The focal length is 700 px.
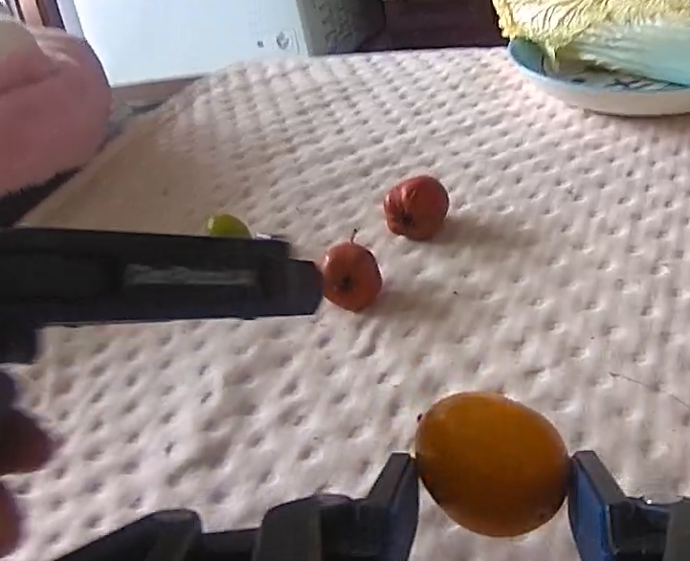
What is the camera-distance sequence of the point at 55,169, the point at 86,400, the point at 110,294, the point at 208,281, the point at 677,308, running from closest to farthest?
the point at 110,294 → the point at 208,281 → the point at 677,308 → the point at 86,400 → the point at 55,169

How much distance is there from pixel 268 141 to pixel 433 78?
145 millimetres

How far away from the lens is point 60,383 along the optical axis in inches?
13.81

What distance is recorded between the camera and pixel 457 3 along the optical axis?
1.84 metres

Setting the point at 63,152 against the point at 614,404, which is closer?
the point at 614,404

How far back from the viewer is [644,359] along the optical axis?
26.6 centimetres

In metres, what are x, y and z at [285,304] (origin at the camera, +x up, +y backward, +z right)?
(-0.006, -0.188, -0.016)

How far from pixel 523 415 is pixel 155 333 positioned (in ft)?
0.87

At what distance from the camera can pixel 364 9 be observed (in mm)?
2088

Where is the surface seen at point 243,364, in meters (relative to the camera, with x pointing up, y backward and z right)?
(-0.038, -0.328, -0.048)

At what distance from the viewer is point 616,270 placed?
1.035 feet

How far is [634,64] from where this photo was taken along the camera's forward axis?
448 millimetres

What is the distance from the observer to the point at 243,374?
1.055 feet

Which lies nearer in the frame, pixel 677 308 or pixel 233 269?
pixel 233 269

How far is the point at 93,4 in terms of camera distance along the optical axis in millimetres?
2055

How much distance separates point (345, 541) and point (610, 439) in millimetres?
174

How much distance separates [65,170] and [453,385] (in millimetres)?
394

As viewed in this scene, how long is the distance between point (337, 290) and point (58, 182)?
1.040 feet

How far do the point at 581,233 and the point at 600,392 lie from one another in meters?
0.11

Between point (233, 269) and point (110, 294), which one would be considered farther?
point (233, 269)

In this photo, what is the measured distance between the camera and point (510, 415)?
5.36 inches

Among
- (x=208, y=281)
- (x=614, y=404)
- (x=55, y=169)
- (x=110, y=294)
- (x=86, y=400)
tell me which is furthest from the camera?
(x=55, y=169)

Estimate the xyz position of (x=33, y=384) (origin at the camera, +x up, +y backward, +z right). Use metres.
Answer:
(-0.053, -0.355, -0.170)
